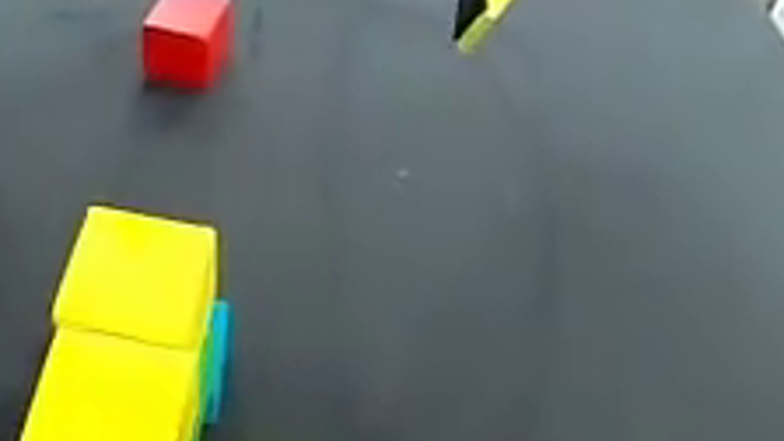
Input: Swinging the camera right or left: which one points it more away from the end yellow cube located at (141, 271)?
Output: right
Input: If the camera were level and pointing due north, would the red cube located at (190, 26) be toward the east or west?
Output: west
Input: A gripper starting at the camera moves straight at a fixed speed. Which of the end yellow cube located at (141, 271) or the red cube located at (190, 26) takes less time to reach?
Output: the end yellow cube
